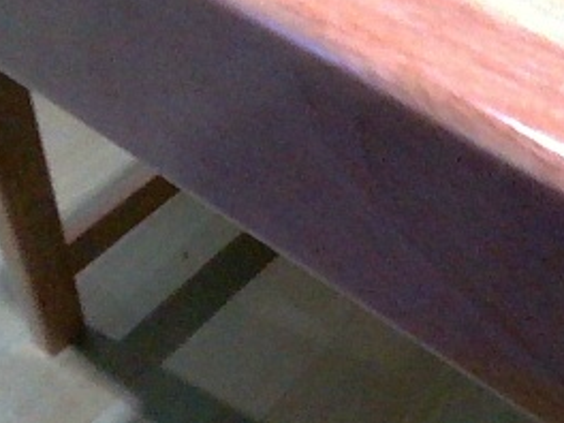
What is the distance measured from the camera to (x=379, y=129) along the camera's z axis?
10.6 cm

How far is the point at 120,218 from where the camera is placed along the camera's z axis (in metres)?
0.85

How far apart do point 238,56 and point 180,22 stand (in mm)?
10

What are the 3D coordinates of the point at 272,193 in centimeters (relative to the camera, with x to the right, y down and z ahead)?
(-0.1, -0.3, 12.9)

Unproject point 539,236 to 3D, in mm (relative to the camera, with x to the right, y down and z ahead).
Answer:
(30, 3, 99)

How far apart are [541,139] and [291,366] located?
0.79 meters

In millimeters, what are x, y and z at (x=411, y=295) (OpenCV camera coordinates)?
(19, 12, 121)

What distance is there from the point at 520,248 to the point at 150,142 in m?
0.07

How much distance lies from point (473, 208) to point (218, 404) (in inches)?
29.86

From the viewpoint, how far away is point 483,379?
0.400 ft

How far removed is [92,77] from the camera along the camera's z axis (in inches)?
5.69

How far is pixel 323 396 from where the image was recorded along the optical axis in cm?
84.0

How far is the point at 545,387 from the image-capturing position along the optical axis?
0.11 meters

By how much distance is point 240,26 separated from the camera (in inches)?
4.41

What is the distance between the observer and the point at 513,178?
3.77 inches

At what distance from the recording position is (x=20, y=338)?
878 mm
